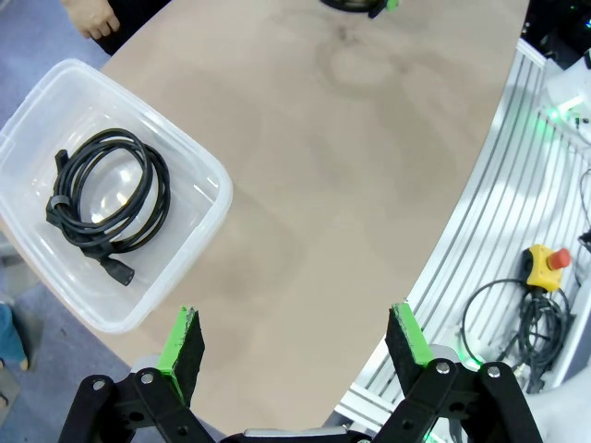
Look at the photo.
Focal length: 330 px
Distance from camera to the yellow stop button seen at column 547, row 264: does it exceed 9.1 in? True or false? True.
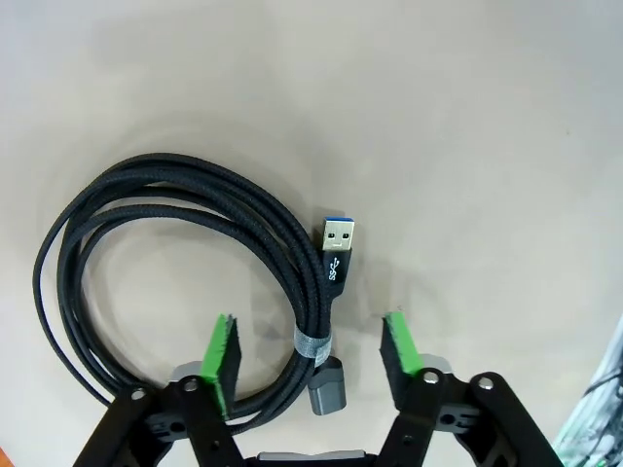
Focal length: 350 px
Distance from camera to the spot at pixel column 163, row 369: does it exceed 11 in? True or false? False.
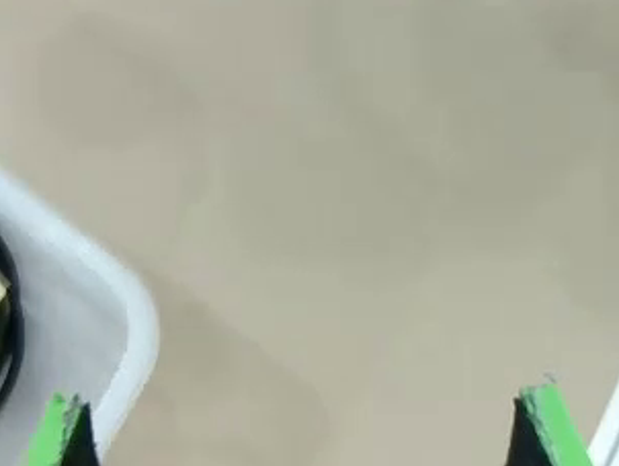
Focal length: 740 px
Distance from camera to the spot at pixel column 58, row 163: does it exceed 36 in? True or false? False.
